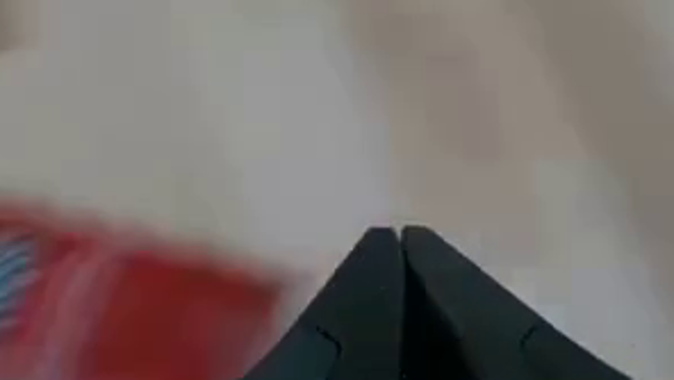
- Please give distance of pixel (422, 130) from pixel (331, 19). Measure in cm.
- Approximately 4.5 cm.
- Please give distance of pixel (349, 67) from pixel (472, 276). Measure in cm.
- Approximately 13.0 cm.
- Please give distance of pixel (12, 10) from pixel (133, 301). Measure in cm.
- Approximately 10.9 cm.
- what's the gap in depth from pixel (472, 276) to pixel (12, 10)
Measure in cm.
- Approximately 13.7 cm.
